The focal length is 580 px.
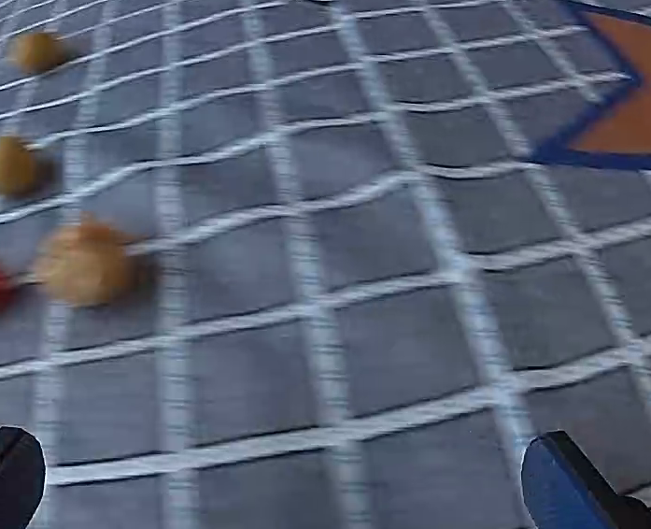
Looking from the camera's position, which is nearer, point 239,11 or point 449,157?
point 449,157

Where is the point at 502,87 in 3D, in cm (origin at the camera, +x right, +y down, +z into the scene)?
(7.2, -7.0, 21.6)

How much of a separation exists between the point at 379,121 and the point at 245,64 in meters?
0.078

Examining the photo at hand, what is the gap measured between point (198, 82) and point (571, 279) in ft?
0.582

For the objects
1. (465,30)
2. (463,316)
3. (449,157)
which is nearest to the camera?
(463,316)

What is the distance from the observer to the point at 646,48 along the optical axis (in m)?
0.220

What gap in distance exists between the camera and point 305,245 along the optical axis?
17.8 centimetres

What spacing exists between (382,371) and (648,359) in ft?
0.246

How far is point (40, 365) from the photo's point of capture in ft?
0.535

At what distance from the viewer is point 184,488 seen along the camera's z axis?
0.135m

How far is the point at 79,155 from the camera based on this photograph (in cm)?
22.6

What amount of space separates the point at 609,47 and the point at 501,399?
178mm

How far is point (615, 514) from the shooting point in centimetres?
7.6

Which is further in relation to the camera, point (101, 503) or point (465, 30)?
point (465, 30)

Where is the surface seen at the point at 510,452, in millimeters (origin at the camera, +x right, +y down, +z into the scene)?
(46, 46, 131)

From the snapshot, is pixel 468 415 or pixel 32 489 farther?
pixel 468 415

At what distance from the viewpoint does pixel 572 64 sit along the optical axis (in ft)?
0.723

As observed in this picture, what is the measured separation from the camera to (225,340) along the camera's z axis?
161 millimetres

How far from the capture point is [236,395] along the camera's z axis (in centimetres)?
15.0

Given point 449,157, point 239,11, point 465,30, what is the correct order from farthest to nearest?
1. point 239,11
2. point 465,30
3. point 449,157

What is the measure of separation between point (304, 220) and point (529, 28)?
0.494 feet

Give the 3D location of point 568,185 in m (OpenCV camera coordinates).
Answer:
(0.082, -0.026, 0.181)
